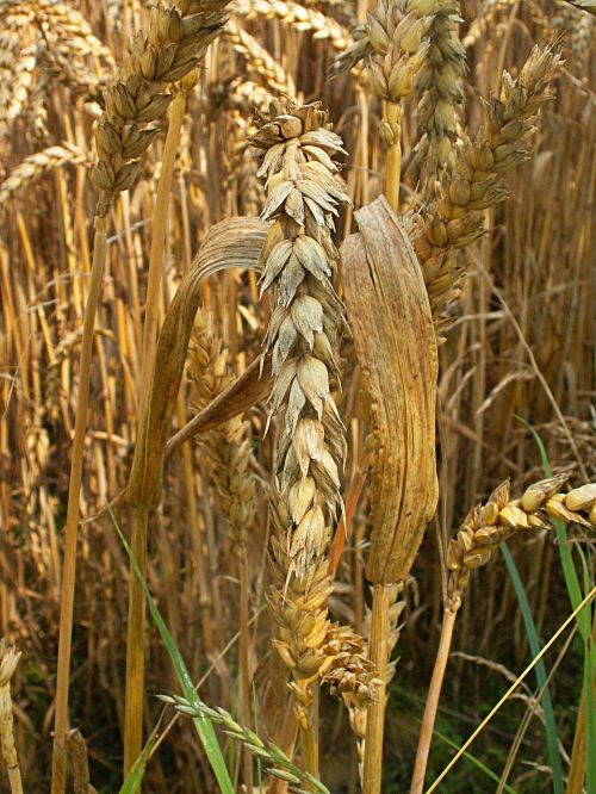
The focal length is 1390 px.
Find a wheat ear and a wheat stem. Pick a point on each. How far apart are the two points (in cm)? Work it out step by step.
Wheat ear: at (304, 383), depth ≈ 21.2 cm
Wheat stem: at (143, 514), depth ≈ 28.8 cm
Offset across the image ≈ 4.2 cm
Depth offset = 28.8 - 21.2 = 7.6 cm
Straight-line distance = √(offset across the image² + depth offset²) = √(4.2² + 7.6²) = 8.7 cm
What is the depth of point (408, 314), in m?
0.246
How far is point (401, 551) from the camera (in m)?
0.255
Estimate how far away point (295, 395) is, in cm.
21.2
